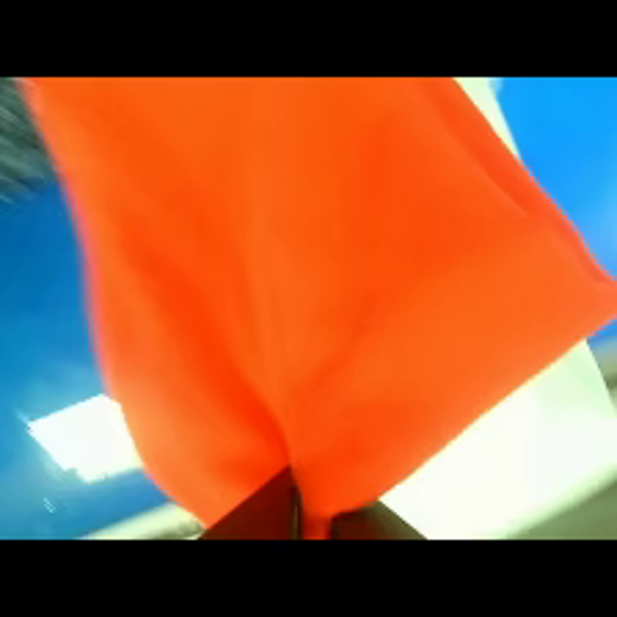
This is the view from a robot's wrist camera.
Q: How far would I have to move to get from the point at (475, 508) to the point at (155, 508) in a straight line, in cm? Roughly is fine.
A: 25 cm
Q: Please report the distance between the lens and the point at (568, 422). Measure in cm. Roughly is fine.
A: 44 cm
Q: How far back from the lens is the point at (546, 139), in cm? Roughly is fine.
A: 41 cm
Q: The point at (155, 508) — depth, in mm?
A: 525 mm
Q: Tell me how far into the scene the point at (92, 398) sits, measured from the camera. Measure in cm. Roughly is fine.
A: 52 cm
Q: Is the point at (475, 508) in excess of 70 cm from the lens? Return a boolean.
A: false
